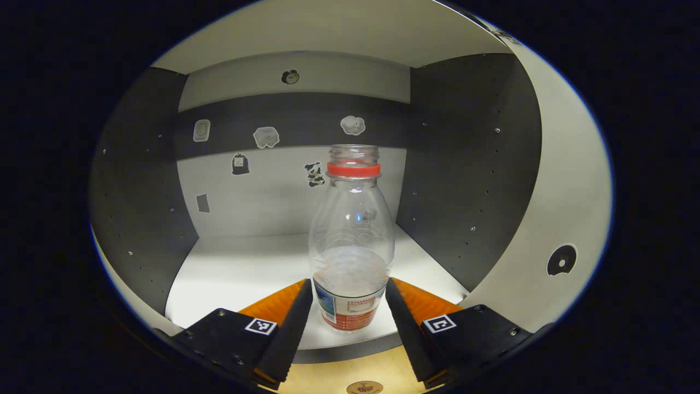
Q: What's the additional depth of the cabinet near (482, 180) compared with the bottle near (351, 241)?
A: Approximately 9.1 cm.
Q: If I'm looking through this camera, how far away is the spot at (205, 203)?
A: Approximately 27.2 cm.
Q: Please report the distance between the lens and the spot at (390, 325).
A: Approximately 16.8 cm.
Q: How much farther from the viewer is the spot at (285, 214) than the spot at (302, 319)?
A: Approximately 24.3 cm.
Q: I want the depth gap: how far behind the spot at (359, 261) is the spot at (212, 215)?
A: Approximately 18.7 cm.
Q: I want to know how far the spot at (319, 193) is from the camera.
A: Approximately 33.6 cm.
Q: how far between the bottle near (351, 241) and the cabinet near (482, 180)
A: Approximately 21.0 cm.
